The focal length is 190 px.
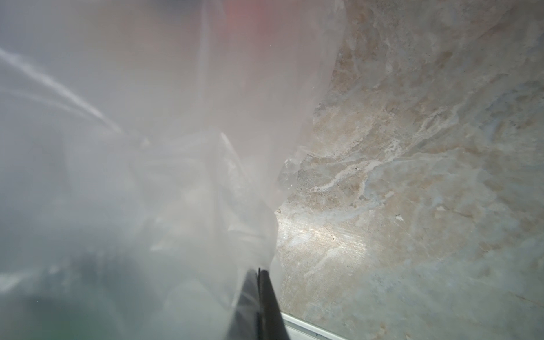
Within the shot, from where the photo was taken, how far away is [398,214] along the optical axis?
10.11 inches

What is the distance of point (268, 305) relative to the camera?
0.07m

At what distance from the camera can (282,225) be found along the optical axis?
0.983ft

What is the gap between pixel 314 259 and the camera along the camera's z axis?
0.961ft

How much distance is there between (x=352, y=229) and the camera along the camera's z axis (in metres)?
0.27

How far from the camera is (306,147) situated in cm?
27.7

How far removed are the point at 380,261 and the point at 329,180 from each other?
0.12 meters

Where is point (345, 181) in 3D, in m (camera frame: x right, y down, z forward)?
(0.098, 0.014, 0.269)

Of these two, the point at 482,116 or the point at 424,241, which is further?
the point at 424,241

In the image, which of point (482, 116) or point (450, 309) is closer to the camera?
point (482, 116)

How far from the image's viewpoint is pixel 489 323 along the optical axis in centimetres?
24.5

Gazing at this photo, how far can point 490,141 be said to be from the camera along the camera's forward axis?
225 mm

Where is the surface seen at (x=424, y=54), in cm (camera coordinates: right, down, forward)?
(17.3, -12.2, 23.1)

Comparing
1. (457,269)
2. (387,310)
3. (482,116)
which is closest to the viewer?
(482,116)

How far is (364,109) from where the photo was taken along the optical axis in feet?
0.83

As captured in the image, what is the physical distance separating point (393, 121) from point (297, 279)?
24.7cm

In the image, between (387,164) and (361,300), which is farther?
(361,300)

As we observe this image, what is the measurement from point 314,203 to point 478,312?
0.22 meters

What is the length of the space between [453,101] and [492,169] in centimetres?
8.0

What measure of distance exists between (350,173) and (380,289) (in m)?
0.15

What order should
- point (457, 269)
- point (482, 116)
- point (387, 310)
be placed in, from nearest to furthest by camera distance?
point (482, 116) < point (457, 269) < point (387, 310)

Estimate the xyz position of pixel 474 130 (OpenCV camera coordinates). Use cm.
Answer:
(22.3, -4.1, 22.7)
